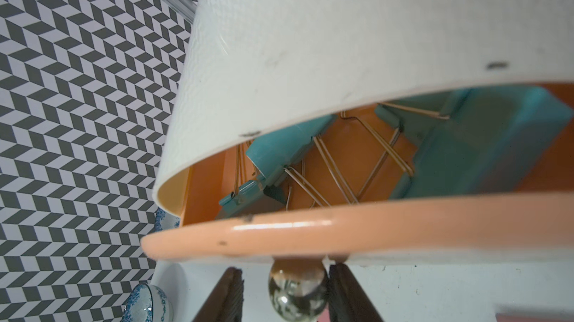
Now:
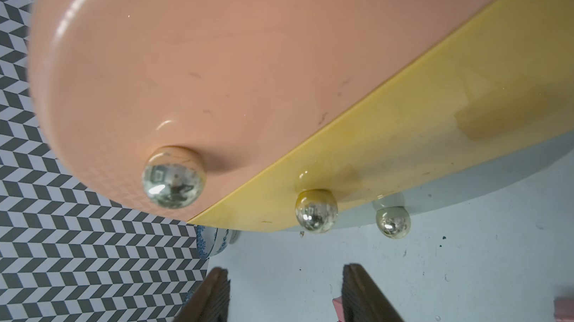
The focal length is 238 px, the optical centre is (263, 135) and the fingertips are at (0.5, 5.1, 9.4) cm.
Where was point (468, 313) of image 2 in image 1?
[431, 321]
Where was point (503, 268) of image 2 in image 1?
[462, 289]
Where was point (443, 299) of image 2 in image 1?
[412, 309]
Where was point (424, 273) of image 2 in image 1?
[399, 286]
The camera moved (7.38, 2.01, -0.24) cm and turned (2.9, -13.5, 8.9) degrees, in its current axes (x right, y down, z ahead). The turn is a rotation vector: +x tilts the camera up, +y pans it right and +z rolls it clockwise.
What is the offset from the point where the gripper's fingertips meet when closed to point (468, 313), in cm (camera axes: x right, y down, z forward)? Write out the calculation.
Same point in image 1: (431, 321)
Lens distortion: small
With the camera's turn undone = (431, 321) rotated by (-2.9, 13.5, -8.9) degrees = (587, 352)
Shift in x = 587 - 468 = 119 px
Pixels from centre = 587 - 263 = 324 px
Depth = (focal length * move right - pixels from centre * move ahead) / shift = (238 * 7.38 - 324 * (-0.24)) / 119 = (1756.44 - (-77.76)) / 119 = 1834.2 / 119 = 15.4 cm
Right of the camera: about 13.3 cm
Down from the camera: about 10.8 cm
From the fingertips = (right, down, depth) - fingertips = (13.3, 10.8, 15.4) - (0.5, 5.1, 9.4) = (12.8, 5.7, 6.0) cm
Between the fingers? no
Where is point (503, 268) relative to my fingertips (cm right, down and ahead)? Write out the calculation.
Same point in image 1: (462, 289)
Lens distortion: small
With the camera's turn undone = (462, 289) rotated by (-2.9, 13.5, -8.9) degrees = (630, 309)
Shift in x = 630 - 503 = 127 px
Pixels from centre = 630 - 263 = 367 px
Depth = (focal length * move right - pixels from centre * move ahead) / shift = (238 * 7.38 - 367 * (-0.24)) / 127 = (1756.44 - (-88.08)) / 127 = 1844.52 / 127 = 14.5 cm
Right of the camera: about 14.7 cm
Down from the camera: about 7.5 cm
From the fingertips = (right, down, depth) - fingertips = (14.7, 7.5, 14.5) - (0.5, 5.1, 9.4) = (14.2, 2.4, 5.1) cm
Between the fingers? no
